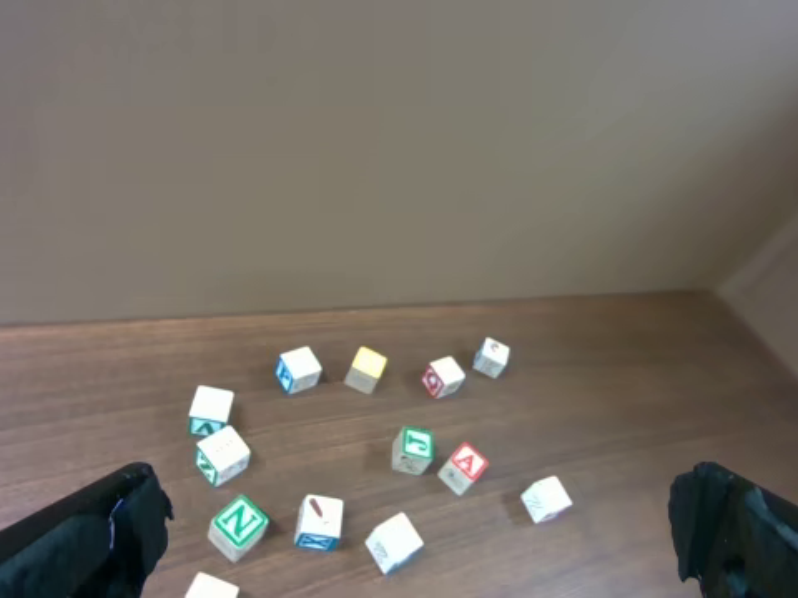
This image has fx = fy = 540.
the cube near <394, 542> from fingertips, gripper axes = 2.4 cm to the left, 28.0 cm down, 22.1 cm forward
